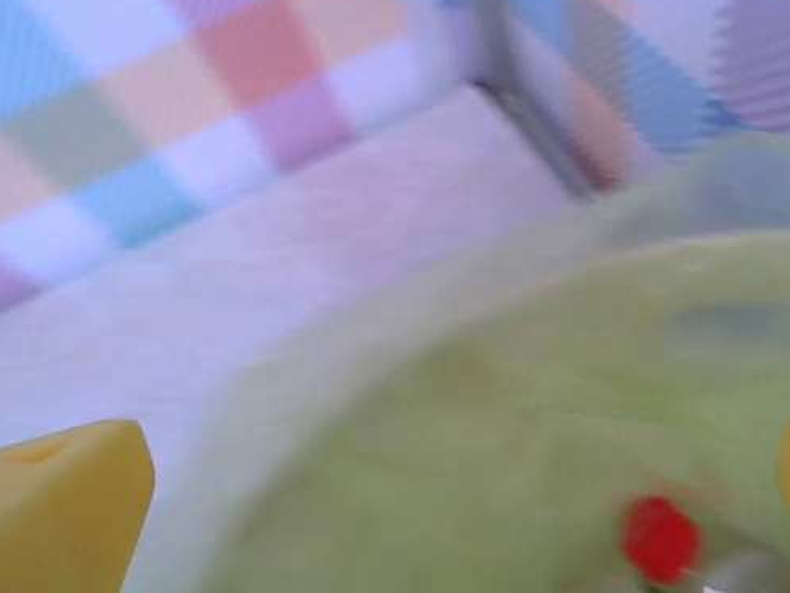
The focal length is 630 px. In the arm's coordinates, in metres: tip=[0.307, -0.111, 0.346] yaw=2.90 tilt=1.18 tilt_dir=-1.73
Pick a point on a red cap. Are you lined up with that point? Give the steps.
Red cap: at (659, 536)
Where the gripper would land if lowered vertically: below the image
Error right in the image ≈ 0.044 m
Error up in the image ≈ 0.032 m
Image right, in the arm's axes = (cos(yaw), sin(yaw)) = (cos(2.90), sin(2.90)) = (-0.971, 0.239)
Image up, in the arm's axes = (-sin(yaw), cos(yaw)) = (-0.239, -0.971)
Move = error right × image right + error up × image up = 0.044 × (-0.971, 0.239) + 0.032 × (-0.239, -0.971) = (-0.050, -0.021) m
Goal = tip + move = (0.307, -0.111) + (-0.050, -0.021) = (0.257, -0.132) m
Distance to move = √((-0.050)² + (-0.021)²) = 0.054 m
Lined up (within 0.02 m)? 0.054 ≥ 0.02, so no
